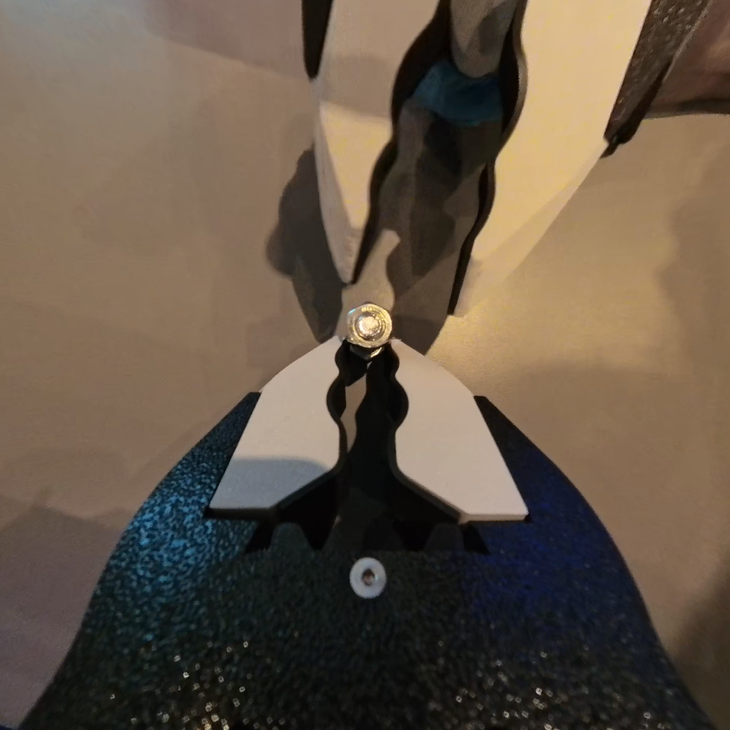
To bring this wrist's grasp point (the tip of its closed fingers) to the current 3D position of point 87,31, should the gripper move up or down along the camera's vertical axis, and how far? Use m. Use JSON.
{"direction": "up", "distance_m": 0.172}

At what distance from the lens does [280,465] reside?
7.2 cm

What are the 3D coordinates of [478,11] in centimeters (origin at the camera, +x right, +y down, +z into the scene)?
(3.7, -11.4, 9.9)

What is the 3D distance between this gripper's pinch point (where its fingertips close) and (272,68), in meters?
0.161

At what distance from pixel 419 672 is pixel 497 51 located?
0.169m

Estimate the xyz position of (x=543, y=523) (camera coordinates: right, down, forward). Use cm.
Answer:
(3.6, 3.2, 6.1)

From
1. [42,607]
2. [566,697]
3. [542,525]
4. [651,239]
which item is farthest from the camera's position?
[651,239]

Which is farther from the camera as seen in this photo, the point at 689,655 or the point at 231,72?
the point at 231,72

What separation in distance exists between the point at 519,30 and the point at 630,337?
5.43 inches

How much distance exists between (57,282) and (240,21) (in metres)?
0.171

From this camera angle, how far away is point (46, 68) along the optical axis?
0.163 meters

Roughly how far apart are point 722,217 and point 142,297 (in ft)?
0.972

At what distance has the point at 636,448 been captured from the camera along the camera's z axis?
143 mm

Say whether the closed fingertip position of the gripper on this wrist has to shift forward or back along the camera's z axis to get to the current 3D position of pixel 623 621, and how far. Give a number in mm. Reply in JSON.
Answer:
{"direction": "back", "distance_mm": 95}

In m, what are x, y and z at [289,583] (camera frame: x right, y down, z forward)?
(-0.012, 0.035, 0.049)

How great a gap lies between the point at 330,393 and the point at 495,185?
2.93 inches

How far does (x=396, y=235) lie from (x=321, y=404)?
0.343 feet

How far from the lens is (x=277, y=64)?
0.545 feet

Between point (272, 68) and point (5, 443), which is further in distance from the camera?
point (272, 68)

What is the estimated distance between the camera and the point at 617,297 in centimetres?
15.2

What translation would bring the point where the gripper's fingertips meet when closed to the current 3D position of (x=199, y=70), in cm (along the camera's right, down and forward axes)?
(-8.9, -15.0, 2.1)

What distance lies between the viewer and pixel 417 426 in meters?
0.084

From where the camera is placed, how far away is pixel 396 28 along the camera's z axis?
78mm

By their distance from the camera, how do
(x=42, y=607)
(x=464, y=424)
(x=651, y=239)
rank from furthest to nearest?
(x=651, y=239) > (x=42, y=607) > (x=464, y=424)

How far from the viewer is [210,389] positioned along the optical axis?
0.144 metres

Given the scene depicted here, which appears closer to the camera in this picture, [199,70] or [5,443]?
[5,443]

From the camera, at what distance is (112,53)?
0.165 metres
